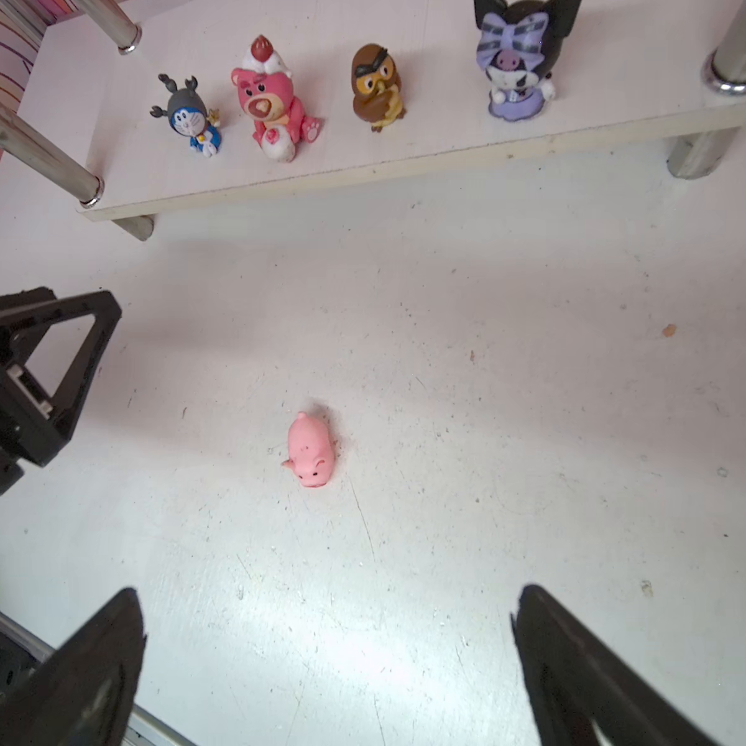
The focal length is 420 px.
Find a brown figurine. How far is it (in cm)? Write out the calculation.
Pixel: (373, 68)
Endpoints: (353, 90), (400, 84)
Size in the image = √((400 - 353)² + (90 - 84)²) = 47 px
Actual size ≈ 3.0 cm
Distance from the camera = focal length × actual size / size in the image = 420 × 3.0 / 47 = 26.8 cm
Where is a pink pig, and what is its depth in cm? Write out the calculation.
Pixel: (311, 452)
Endpoints: (288, 446), (334, 455)
Size in the image = √((334 - 288)² + (455 - 446)²) = 47 px
Actual size ≈ 3.3 cm
Distance from the camera = focal length × actual size / size in the image = 420 × 3.3 / 47 = 29.5 cm
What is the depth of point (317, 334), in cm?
34.4
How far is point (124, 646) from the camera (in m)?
0.086
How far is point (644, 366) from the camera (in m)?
0.252
